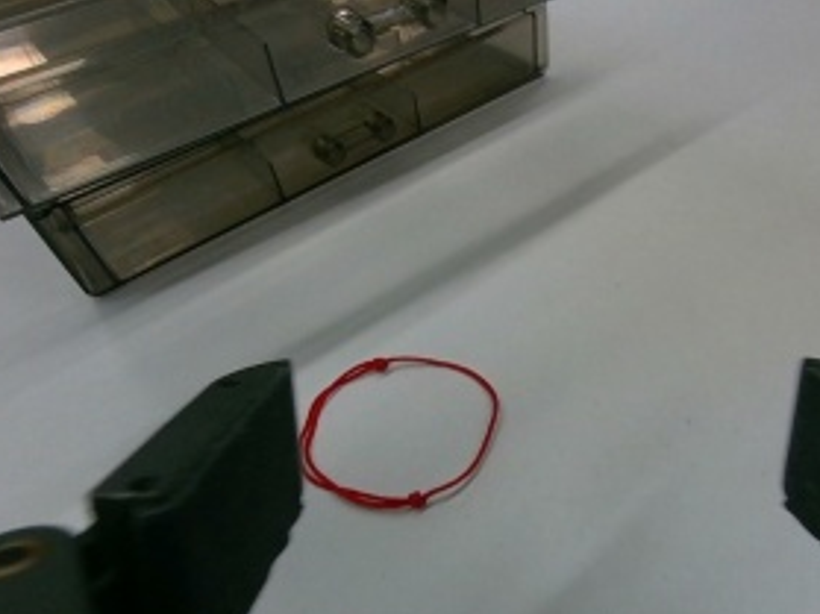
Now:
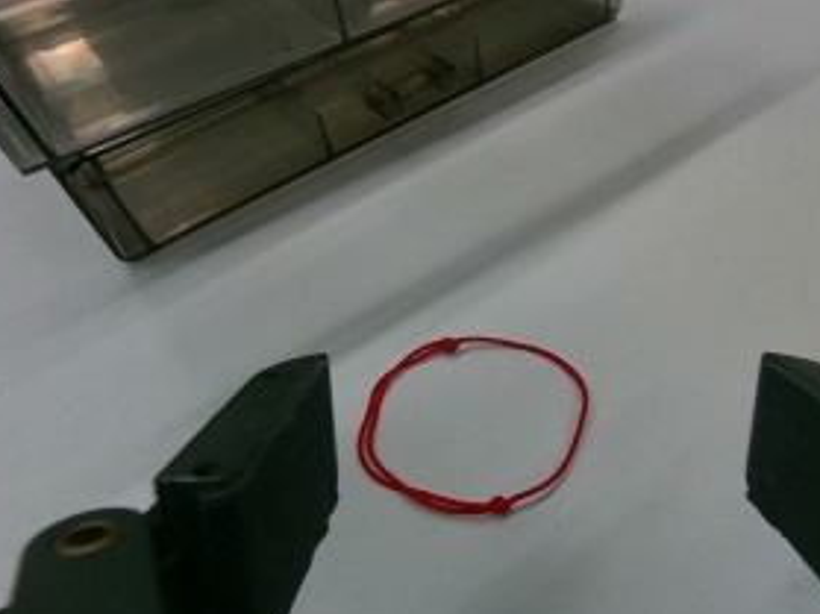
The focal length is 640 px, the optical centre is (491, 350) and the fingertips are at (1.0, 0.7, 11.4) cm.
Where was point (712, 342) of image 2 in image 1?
[612, 358]
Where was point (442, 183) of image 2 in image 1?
[381, 223]
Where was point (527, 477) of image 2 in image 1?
[442, 474]
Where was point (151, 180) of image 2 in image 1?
[118, 223]
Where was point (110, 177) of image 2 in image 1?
[79, 221]
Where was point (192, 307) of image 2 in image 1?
[153, 336]
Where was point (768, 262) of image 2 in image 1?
[665, 289]
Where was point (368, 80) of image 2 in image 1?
[316, 133]
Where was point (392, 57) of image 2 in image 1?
[338, 112]
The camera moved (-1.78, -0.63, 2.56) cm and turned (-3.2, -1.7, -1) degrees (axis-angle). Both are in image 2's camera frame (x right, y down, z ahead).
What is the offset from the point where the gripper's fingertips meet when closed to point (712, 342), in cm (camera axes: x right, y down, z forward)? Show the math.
Same point in image 1: (612, 358)
Lens distortion: small
Corrected for the turn = (612, 358) rotated by (3.2, 1.7, 1) degrees = (632, 324)
Disparity in x = 632 - 712 = -80 px
Pixels from centre = 632 - 491 = 141 px
Depth = (focal length × move right - pixels from centre × move ahead) / disparity = (640 × (-1.78) - 141 × 2.56) / (-80) = (-1139.2 - 360.96) / (-80) = -1500.16 / (-80) = 18.8 cm
Right of the camera = (x - centre x) × depth / focal length = (712 - 491) × 18.8 / 640 = 6.5 cm
Down from the camera = (y - centre y) × depth / focal length = (342 - 350) × 18.8 / 640 = -0.2 cm
Offset = (right, down, depth) - fingertips = (6.5, -0.2, 18.8) - (1.0, 0.7, 11.4) = (5.5, -0.9, 7.4) cm
Would the fingertips close on that exact spot? no
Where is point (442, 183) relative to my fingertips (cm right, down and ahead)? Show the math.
Same point in image 1: (381, 223)
Lens distortion: small
Corrected for the turn = (381, 223) rotated by (3.2, 1.7, 1) degrees = (402, 184)
Disparity in x = 402 - 442 = -40 px
Pixels from centre = 402 - 491 = -89 px
Depth = (focal length × move right - pixels from centre × move ahead) / disparity = (640 × (-1.78) - (-89) × 2.56) / (-40) = (-1139.2 - (-227.84)) / (-40) = -911.36 / (-40) = 22.8 cm
Right of the camera = (x - centre x) × depth / focal length = (442 - 491) × 22.8 / 640 = -1.7 cm
Down from the camera = (y - centre y) × depth / focal length = (183 - 350) × 22.8 / 640 = -5.9 cm
Offset = (right, down, depth) - fingertips = (-1.7, -5.9, 22.8) - (1.0, 0.7, 11.4) = (-2.7, -6.6, 11.4) cm
Would the fingertips close on that exact spot? no
